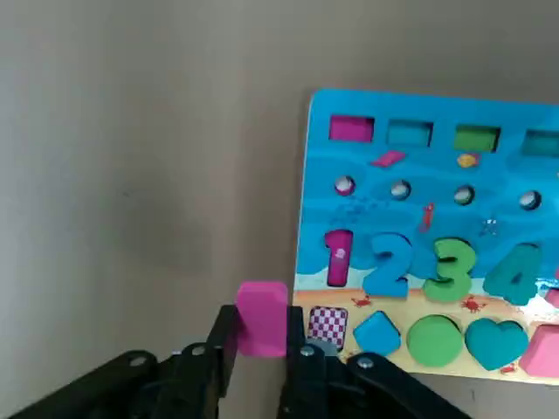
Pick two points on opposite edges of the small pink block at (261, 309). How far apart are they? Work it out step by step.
True size ~ 3.5 cm
Edge pixels: (261, 281), (261, 357)
Apparent size = 357 - 281 = 76 px
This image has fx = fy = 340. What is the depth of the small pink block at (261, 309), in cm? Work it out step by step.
Distance from the camera = focal length * true size / apparent size = 340 * 3.5 / 76 = 15.7 cm
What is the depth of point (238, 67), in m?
0.19
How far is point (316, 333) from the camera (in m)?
0.22
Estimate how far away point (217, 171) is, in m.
0.20
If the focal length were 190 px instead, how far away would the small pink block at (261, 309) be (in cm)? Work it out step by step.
Distance from the camera = focal length * true size / apparent size = 190 * 3.5 / 76 = 8.8 cm
